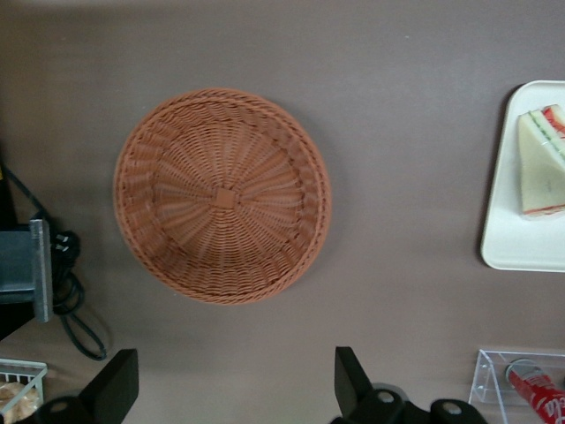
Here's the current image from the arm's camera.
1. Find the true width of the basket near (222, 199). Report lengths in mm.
288 millimetres
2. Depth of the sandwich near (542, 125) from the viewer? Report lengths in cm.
45.8 centimetres
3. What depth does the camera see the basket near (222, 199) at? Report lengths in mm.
498 millimetres
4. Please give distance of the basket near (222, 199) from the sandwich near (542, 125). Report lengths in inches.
17.7 inches
